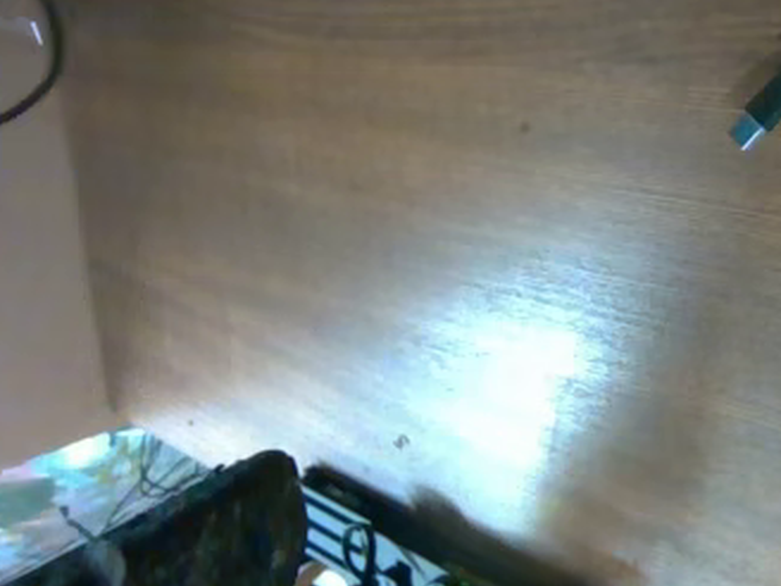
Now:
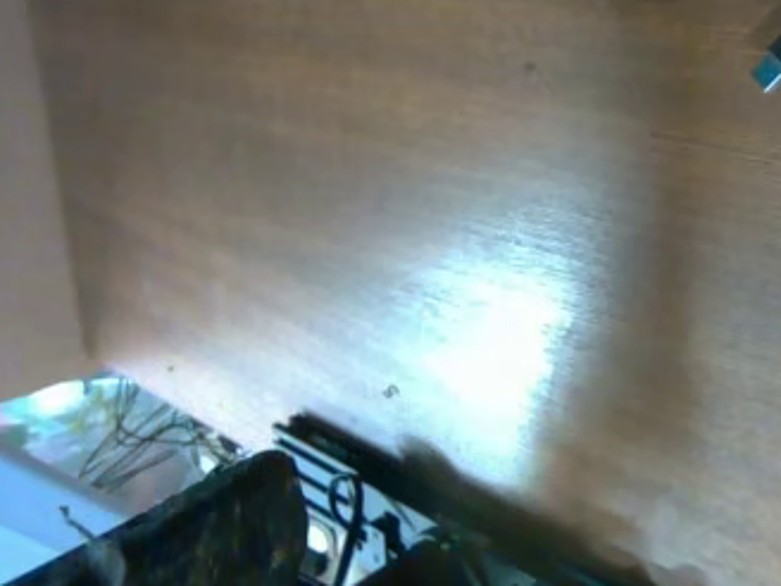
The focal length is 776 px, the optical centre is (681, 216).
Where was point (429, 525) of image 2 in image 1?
[440, 573]
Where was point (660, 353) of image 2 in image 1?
[657, 400]
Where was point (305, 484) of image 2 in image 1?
[320, 532]
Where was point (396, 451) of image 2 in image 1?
[407, 500]
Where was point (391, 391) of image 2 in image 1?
[402, 441]
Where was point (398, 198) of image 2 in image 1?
[405, 254]
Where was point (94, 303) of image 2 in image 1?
[117, 360]
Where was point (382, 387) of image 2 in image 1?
[393, 437]
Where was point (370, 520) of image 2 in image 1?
[382, 569]
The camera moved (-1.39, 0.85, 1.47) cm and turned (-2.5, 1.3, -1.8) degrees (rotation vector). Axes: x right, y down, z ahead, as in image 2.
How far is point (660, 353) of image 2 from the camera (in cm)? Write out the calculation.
In image 1: (657, 400)
Lens distortion: small
Without the rotation = (657, 400) rotated by (2.5, -1.3, 1.8) degrees = (634, 364)
Parallax in x = 634 − 660 = -26 px
Pixels from centre = 634 − 681 = -47 px
Depth = (focal length × move right − pixels from centre × move ahead) ÷ parallax = (776 × (-1.39) − (-47) × 1.47) ÷ (-26) = (-1078.64 − (-69.09)) ÷ (-26) = -1009.55 ÷ (-26) = 38.8 cm
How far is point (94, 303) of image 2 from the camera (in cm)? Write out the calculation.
In image 1: (117, 360)
Lens distortion: too large to triangulate
Depth ≈ 73.4 cm
